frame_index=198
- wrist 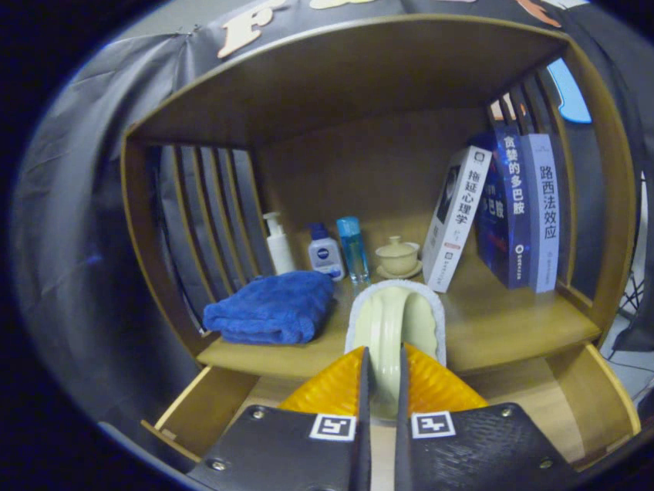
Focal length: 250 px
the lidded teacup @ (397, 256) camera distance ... 16.4 in
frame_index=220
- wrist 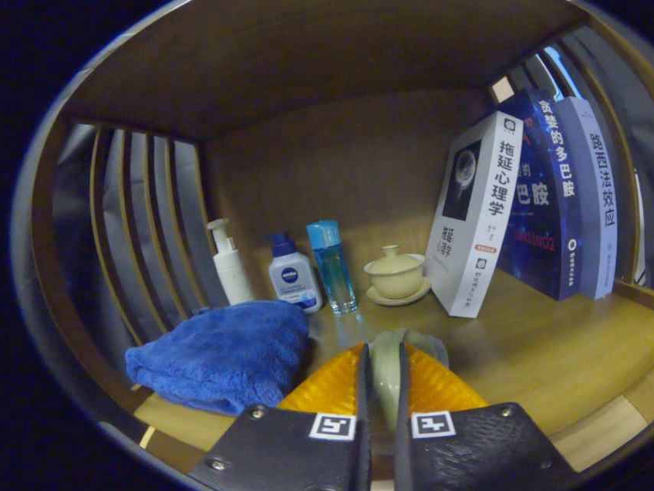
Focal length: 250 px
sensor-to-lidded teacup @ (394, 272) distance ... 11.1 in
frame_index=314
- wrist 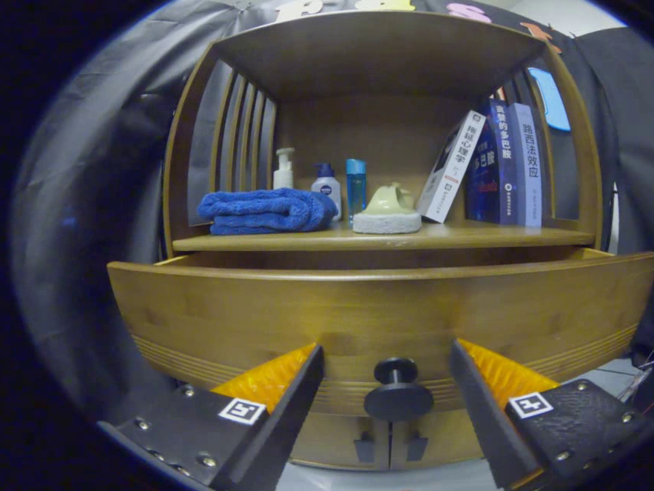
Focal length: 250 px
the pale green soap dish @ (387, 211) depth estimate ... 10.1 in
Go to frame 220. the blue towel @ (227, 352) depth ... 6.8 in
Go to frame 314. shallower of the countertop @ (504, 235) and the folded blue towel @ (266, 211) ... the countertop
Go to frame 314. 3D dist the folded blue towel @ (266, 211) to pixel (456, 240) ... 8.9 in
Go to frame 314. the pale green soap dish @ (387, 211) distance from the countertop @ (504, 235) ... 5.2 in
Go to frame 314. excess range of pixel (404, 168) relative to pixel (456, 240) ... 12.8 in
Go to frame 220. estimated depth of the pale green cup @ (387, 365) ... 4.7 in
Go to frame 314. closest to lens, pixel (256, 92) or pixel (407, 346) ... pixel (407, 346)
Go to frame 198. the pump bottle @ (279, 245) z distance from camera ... 20.6 in
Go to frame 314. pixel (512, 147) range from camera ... 12.2 in
